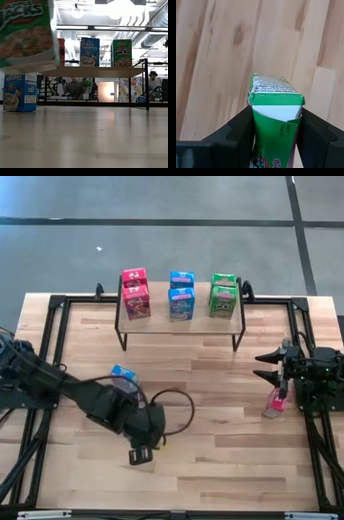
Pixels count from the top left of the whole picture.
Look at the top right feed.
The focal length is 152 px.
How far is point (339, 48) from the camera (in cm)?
29.8
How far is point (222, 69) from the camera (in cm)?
27.5
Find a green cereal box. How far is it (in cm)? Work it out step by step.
Position in the image: (274, 122)
Edge pixels: (254, 120), (300, 120)
Apparent span = 300 − 254 = 46 px
Actual span ≈ 2.5 cm
Distance = focal length × actual span ÷ apparent span = 152 × 2.5 ÷ 46 = 8.3 cm
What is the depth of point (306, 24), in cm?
29.0
